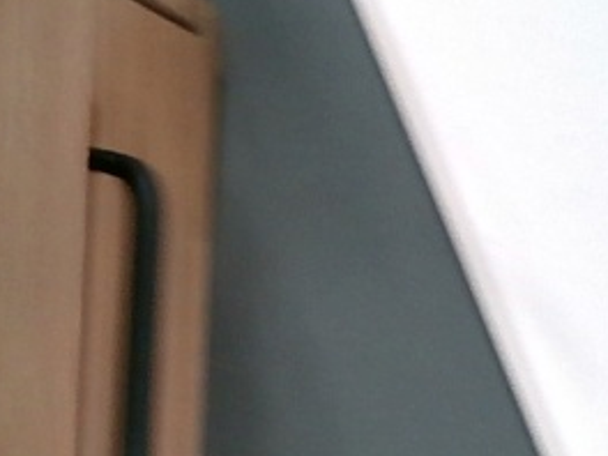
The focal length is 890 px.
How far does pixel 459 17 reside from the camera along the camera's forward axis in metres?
0.36

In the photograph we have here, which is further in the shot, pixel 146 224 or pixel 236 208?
pixel 236 208

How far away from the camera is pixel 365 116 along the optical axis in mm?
375

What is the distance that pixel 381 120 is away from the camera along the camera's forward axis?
37.3 centimetres

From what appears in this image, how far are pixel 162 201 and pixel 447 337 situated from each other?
13.9cm

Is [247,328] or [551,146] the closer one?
[551,146]

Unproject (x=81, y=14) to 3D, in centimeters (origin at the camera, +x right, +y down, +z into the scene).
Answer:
(-6.3, -6.0, 24.5)

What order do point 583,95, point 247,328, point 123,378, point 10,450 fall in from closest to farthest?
point 10,450
point 123,378
point 583,95
point 247,328

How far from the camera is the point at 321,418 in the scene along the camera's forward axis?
37.8cm

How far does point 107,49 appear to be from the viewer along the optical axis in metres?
0.30

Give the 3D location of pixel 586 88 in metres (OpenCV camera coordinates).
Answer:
(0.109, -0.054, 0.351)

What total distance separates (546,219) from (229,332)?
14.1 centimetres

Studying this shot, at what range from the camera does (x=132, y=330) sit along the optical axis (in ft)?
0.93

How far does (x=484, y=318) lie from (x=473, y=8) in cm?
12.5

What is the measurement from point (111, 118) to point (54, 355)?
0.10 m

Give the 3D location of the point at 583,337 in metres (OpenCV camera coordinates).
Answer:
(0.107, 0.042, 0.349)

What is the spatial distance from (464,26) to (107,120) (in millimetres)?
154

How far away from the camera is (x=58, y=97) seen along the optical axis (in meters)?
0.23

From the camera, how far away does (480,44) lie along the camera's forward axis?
0.36 m

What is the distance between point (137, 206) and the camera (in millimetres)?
284

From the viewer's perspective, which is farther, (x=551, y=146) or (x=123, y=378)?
(x=551, y=146)

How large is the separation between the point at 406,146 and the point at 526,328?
0.285ft

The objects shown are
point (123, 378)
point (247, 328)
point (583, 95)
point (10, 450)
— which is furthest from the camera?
point (247, 328)
